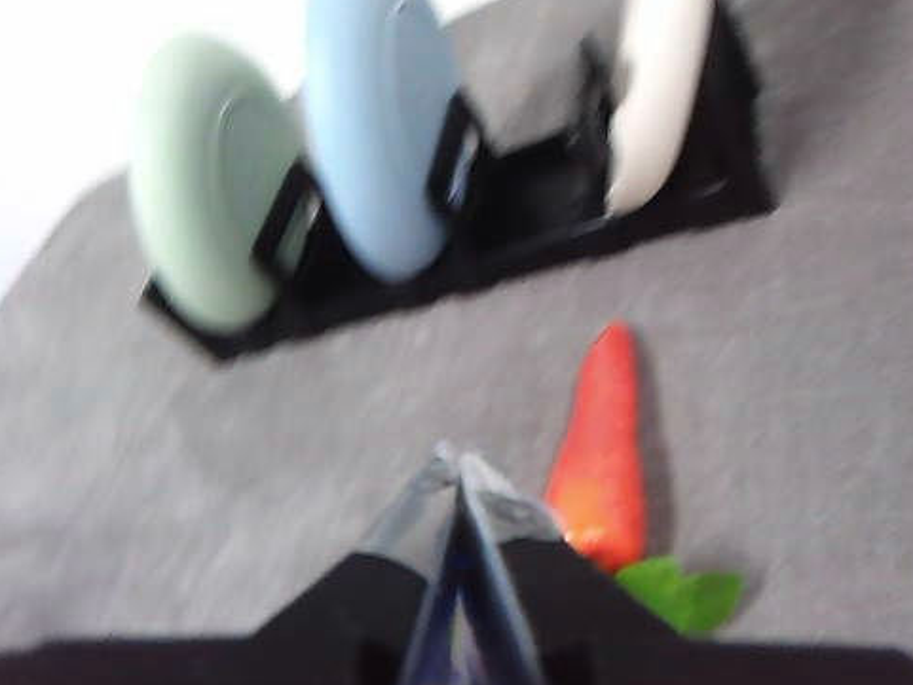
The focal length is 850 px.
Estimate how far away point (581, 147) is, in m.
0.487
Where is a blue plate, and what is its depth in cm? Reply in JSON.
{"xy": [380, 88], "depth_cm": 42.0}
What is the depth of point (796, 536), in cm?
32.5
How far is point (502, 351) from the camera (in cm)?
48.1
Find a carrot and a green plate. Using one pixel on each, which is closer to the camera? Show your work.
Carrot: pixel (595, 486), depth ≈ 34.6 cm
Green plate: pixel (215, 148), depth ≈ 51.5 cm
Depths: 34.6 < 51.5
Closer: carrot
